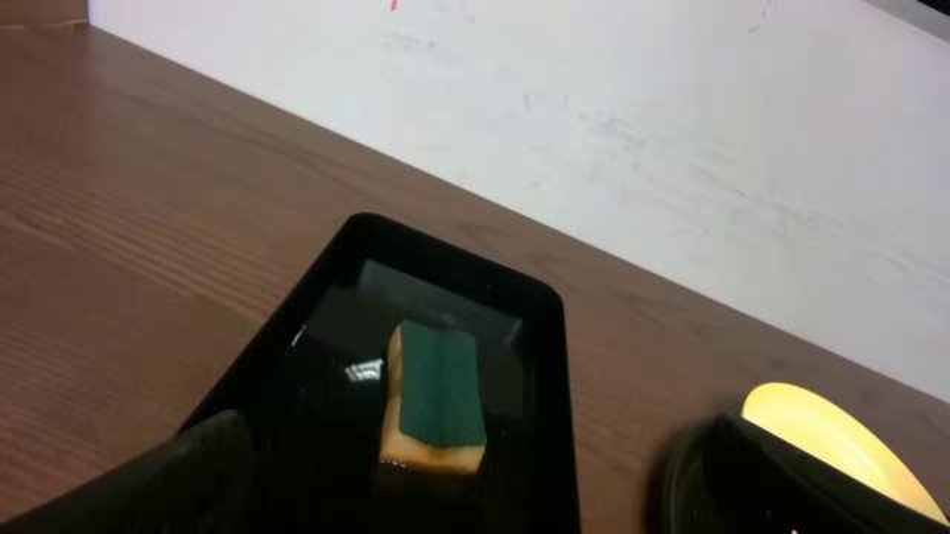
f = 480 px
**Question:** Is the small tray near (302, 384) to the gripper's left or to its right?
**Answer:** left

**Question:** From the fingertips, how far forward (along the gripper axis) is the small tray near (302, 384)?
**Answer:** about 6.2 inches

